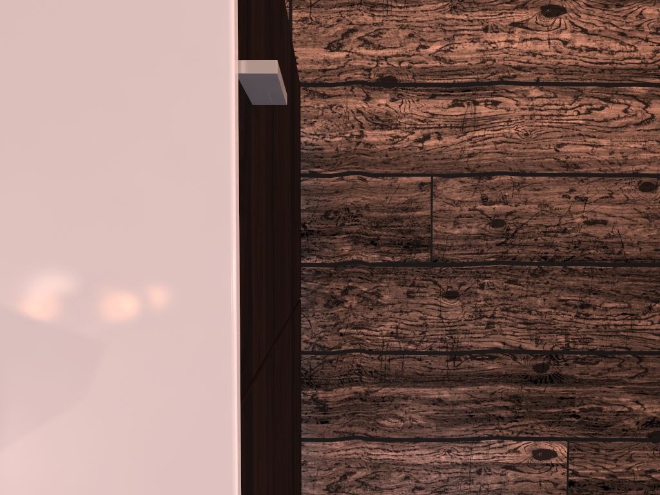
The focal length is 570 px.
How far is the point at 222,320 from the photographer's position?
11.6 inches

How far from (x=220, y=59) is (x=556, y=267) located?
109cm

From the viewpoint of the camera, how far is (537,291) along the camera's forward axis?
1234 millimetres

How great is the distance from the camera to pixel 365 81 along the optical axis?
1.23 m

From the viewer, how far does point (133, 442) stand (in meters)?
0.30

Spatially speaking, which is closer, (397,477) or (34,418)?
(34,418)

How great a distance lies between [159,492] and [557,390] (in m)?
1.12

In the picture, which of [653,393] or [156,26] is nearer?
[156,26]

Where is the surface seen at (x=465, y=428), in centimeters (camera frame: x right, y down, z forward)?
(30, 35, 126)

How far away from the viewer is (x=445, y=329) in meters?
1.24

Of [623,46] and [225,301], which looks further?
[623,46]

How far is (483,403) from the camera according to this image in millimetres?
1253

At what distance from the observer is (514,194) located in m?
1.23

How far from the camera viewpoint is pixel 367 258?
1.23m

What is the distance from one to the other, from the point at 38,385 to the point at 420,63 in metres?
1.11

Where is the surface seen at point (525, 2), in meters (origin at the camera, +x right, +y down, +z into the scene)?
(0.42, -0.58, 1.23)

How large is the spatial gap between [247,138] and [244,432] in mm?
180

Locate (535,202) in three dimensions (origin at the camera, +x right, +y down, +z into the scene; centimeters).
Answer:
(44, -15, 123)

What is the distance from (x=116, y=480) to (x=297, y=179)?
65cm

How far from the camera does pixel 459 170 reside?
1.22 meters

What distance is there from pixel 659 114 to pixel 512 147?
1.06 ft
